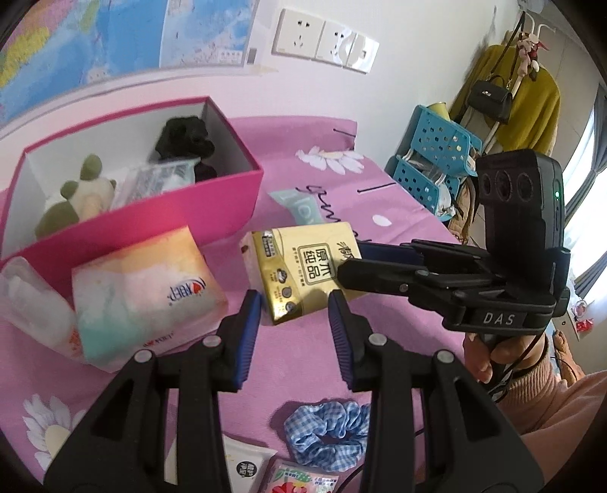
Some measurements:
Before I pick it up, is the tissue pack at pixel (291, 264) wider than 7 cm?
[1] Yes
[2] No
[2] No
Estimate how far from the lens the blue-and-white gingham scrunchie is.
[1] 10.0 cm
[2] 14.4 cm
[2] 14.4 cm
